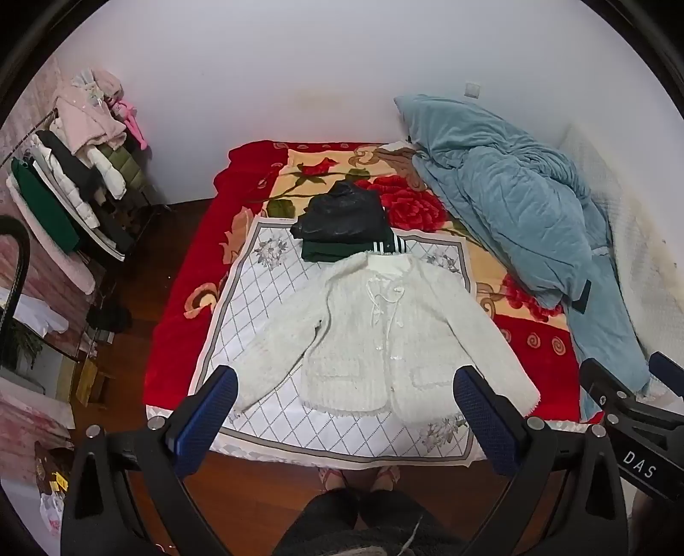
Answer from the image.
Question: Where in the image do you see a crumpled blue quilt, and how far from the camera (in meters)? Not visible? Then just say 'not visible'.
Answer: [513, 205], 0.818 metres

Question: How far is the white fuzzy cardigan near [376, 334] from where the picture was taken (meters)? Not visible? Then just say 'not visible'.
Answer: 0.822 metres.

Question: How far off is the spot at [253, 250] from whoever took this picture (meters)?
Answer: 1.025 metres.

